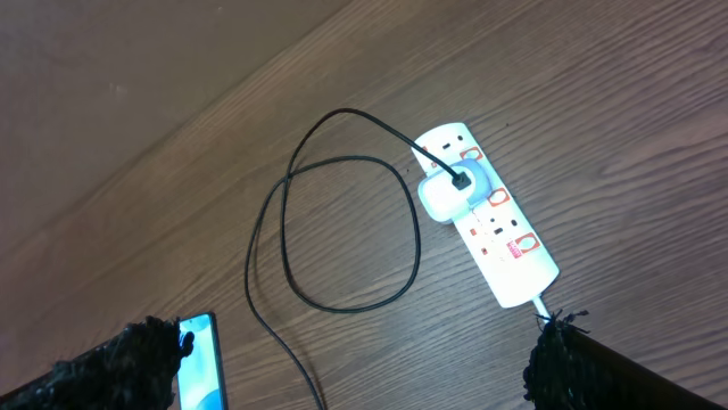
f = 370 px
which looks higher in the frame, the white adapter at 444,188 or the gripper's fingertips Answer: The white adapter at 444,188
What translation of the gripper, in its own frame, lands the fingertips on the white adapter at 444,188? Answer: 82 mm to the right, 70 mm down, 274 mm forward
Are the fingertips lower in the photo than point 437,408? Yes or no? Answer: No
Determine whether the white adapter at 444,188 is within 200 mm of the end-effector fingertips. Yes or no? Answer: No
